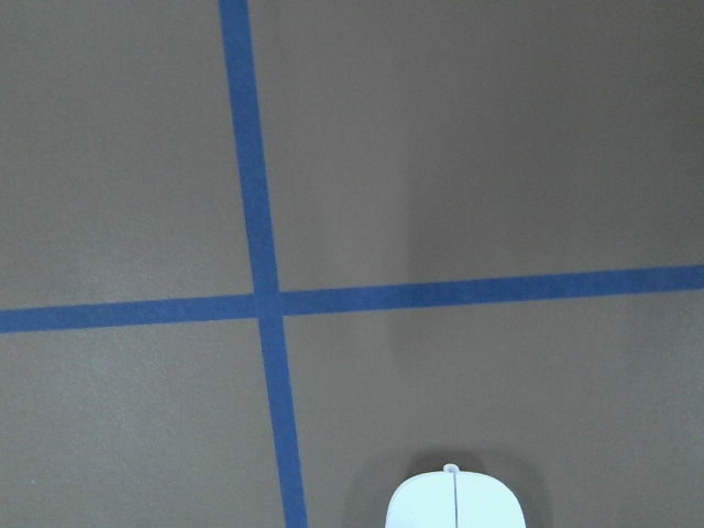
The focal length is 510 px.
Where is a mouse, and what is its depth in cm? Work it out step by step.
Location: (451, 497)
Opposite edges: (393, 495), (514, 495)
Apparent span = 514 − 393 = 121 px
True span ≈ 4.9 cm
Distance from the camera = focal length × true span / apparent span = 510 × 4.9 / 121 = 20.7 cm
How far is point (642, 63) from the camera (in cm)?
17.7
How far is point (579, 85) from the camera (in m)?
0.18
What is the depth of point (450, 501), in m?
0.21
